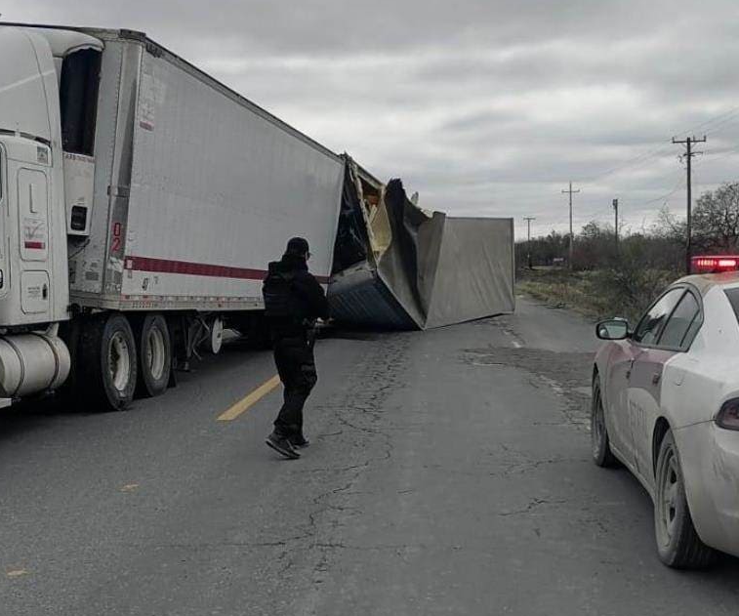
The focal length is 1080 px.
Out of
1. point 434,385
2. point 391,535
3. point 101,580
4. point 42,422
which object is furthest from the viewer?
point 434,385

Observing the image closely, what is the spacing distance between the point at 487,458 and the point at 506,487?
1.11 meters

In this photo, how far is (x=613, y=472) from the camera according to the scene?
8.05m

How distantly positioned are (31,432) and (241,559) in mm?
5017

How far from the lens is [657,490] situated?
5819 mm

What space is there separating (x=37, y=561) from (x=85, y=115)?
661cm

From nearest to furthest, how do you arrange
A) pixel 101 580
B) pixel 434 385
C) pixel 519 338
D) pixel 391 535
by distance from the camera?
pixel 101 580, pixel 391 535, pixel 434 385, pixel 519 338

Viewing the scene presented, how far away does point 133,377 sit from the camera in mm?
11780

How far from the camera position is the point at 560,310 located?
3583cm

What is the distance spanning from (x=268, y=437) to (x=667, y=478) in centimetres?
395

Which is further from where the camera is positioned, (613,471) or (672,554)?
(613,471)

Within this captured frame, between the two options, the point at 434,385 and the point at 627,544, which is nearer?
the point at 627,544

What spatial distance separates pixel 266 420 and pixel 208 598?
5592 millimetres

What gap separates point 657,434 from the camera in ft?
19.7

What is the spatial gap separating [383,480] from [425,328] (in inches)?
673

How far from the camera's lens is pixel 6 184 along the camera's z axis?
30.1ft

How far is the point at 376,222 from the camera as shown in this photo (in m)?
22.4

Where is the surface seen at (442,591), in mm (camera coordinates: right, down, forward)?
(347, 1346, 5129)

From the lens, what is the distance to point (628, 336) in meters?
7.39

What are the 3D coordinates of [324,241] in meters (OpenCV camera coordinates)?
(-0.87, -1.27, 20.77)

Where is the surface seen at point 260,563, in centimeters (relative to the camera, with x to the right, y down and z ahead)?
(-57, 133, 553)

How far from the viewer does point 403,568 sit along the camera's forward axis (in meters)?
5.48
